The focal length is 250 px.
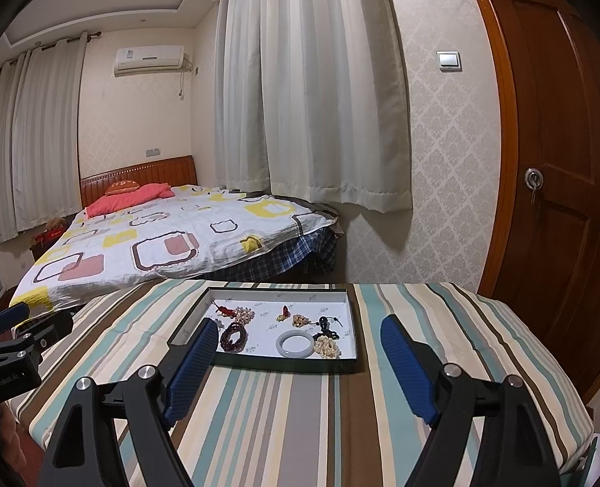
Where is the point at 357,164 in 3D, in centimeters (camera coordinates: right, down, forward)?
(23.7, -32.9, 97.1)

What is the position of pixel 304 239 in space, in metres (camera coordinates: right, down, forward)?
(0.019, -0.018, 1.077)

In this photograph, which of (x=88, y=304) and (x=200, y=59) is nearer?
(x=88, y=304)

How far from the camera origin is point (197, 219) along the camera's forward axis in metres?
1.09

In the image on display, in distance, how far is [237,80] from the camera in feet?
4.62

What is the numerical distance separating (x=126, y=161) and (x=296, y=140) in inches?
86.77

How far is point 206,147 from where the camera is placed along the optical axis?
7.782 ft

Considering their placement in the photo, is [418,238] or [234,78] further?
[234,78]

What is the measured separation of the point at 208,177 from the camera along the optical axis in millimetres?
2503

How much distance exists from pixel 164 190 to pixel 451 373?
97.60 inches

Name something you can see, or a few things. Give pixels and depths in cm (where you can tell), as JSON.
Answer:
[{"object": "red tasselled charm", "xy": [226, 311], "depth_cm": 50.7}, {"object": "dark red bead bracelet", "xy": [233, 331]}, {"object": "shallow dark-rimmed tray", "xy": [352, 323], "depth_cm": 42.9}, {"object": "striped tablecloth", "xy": [289, 416], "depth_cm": 28.2}, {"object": "pale jade-like bangle", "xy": [296, 342]}, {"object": "black corded pendant", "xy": [325, 323], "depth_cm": 46.5}]

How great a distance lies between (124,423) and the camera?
0.22 m

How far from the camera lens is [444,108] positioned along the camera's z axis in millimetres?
678

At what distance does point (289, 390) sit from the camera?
12.90 inches

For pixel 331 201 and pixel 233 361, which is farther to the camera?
pixel 331 201

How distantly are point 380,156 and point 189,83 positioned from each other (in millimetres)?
2777

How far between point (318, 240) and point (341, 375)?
79.6 cm

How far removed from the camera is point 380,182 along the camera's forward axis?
2.863ft
